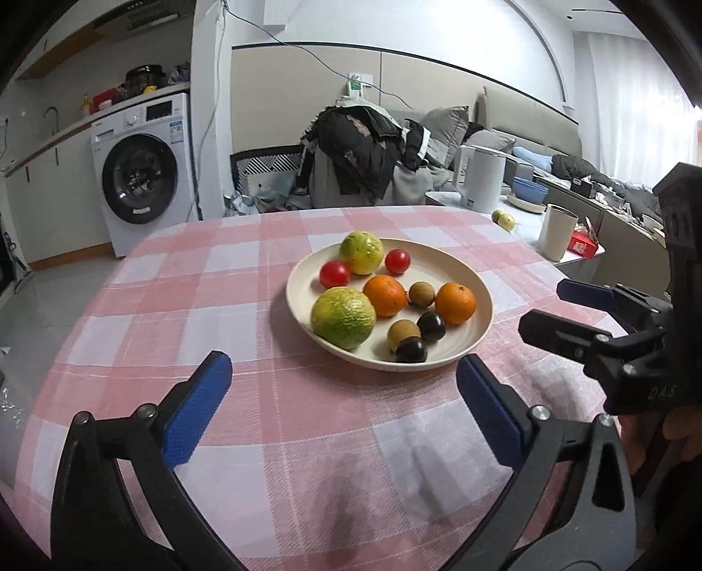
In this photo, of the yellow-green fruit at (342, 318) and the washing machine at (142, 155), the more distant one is the washing machine.
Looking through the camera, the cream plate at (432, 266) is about 36 centimetres away.
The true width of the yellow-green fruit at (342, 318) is 5 centimetres.
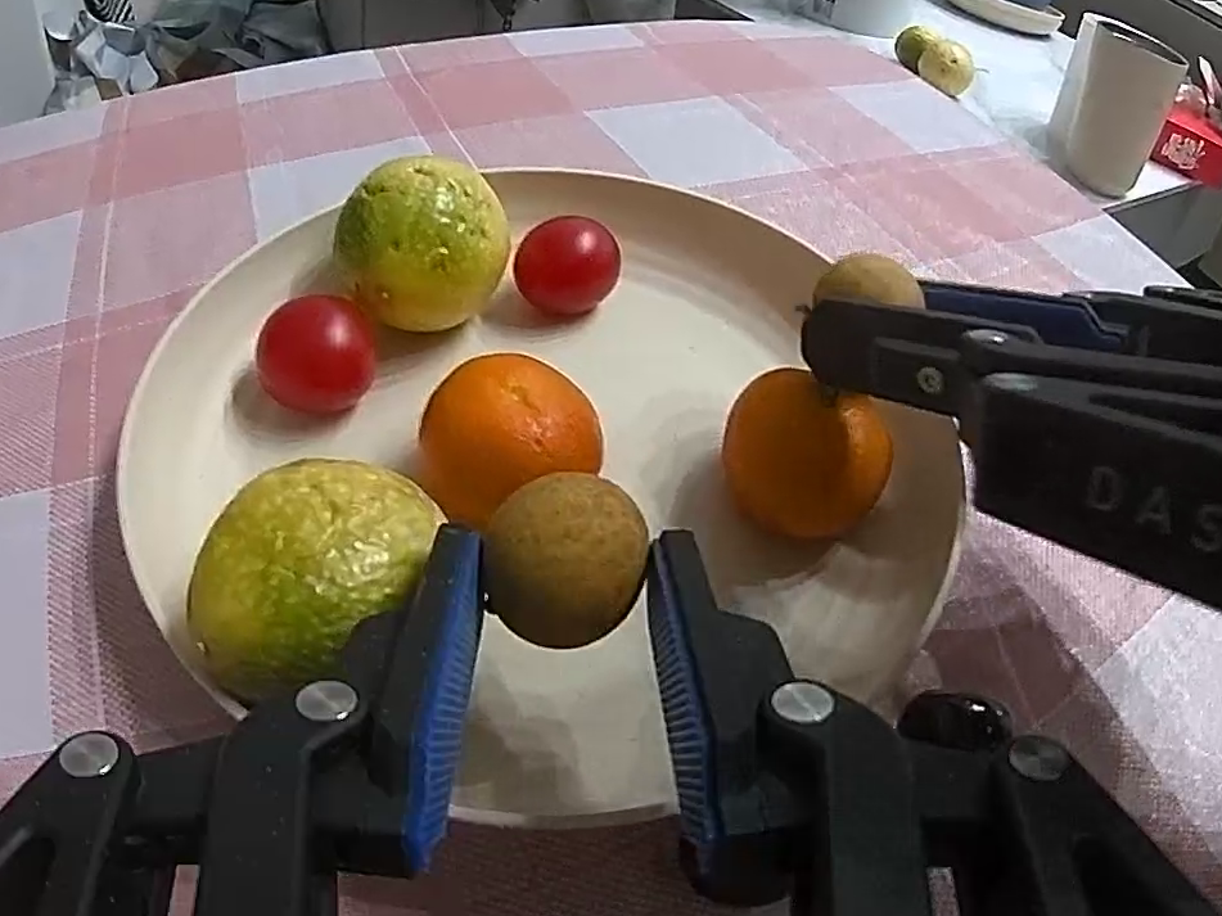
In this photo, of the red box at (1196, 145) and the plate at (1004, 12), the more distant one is the plate.
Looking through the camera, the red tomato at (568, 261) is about 26 centimetres away.
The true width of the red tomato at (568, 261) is 4 centimetres.
